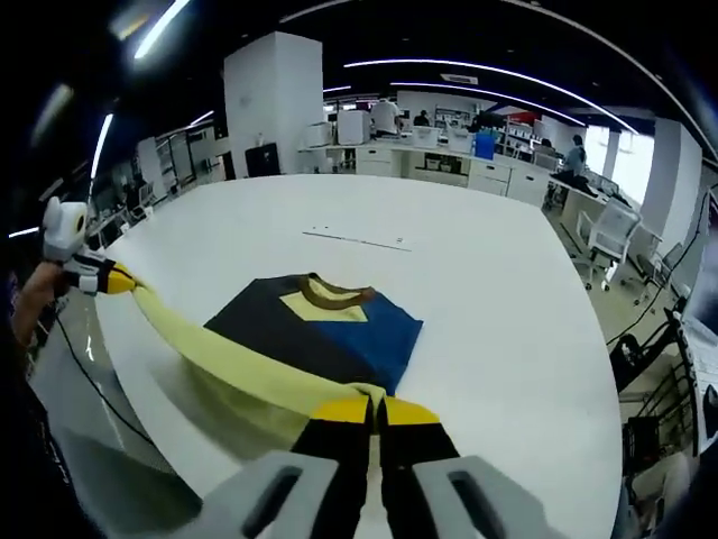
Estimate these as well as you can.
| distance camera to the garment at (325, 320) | 0.354 m |
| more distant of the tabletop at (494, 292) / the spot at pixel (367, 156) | the spot at pixel (367, 156) |
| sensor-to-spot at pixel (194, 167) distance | 4.210 m |
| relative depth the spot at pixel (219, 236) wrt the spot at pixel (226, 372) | 0.473 m |
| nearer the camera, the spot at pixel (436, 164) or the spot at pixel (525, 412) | the spot at pixel (525, 412) |
